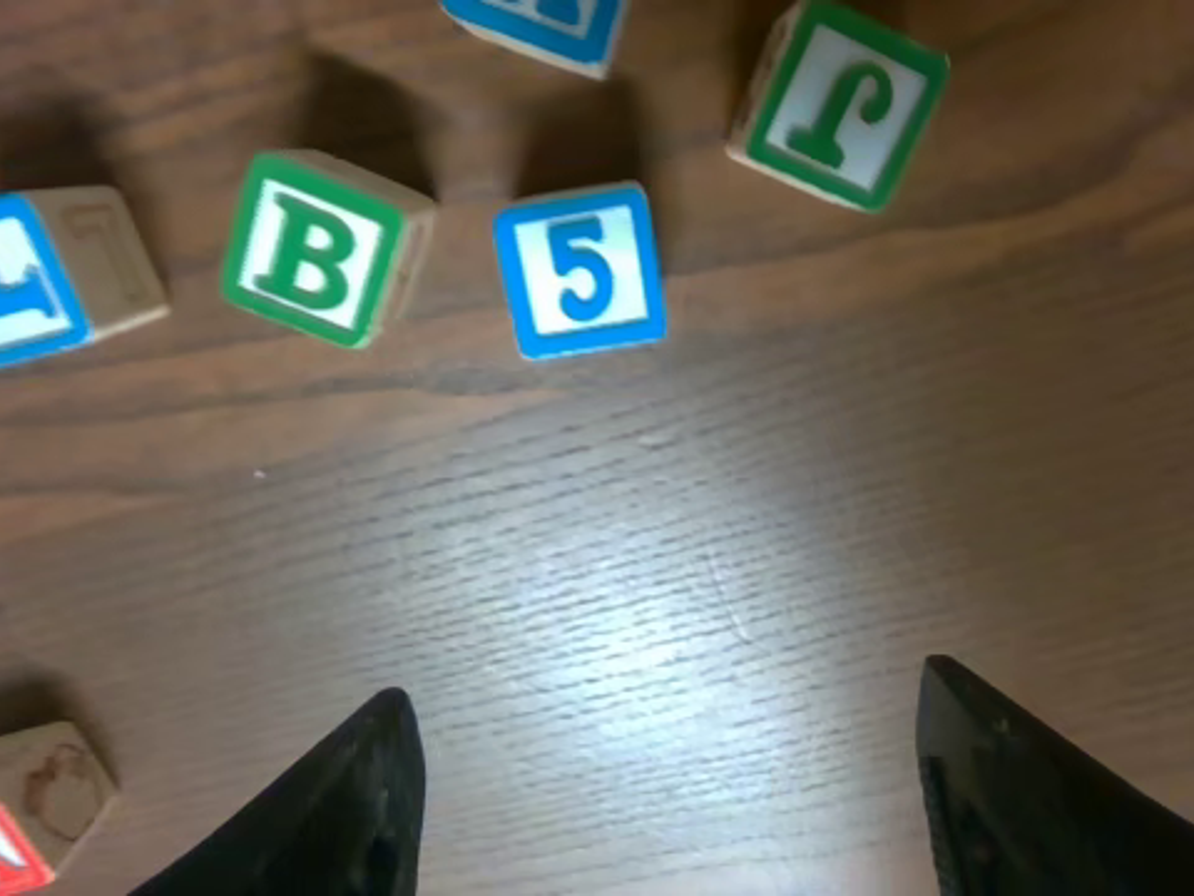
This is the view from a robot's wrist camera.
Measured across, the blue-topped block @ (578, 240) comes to 0.030 m.
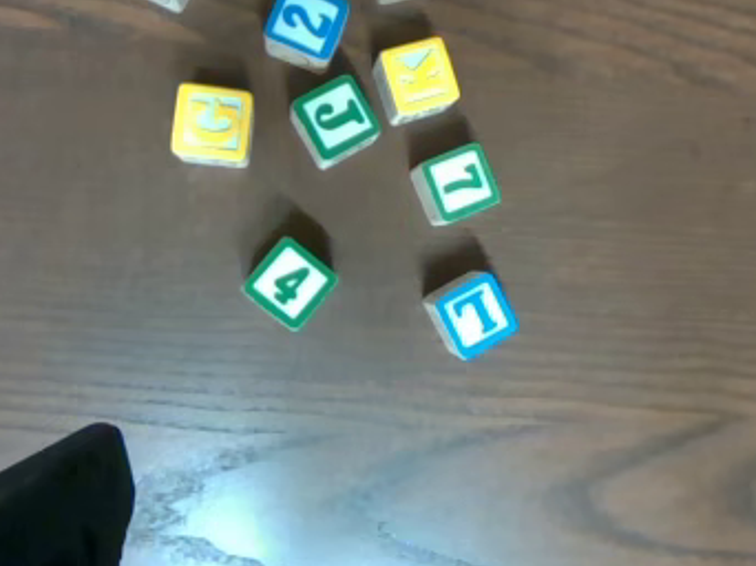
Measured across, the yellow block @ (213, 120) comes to 0.030 m.
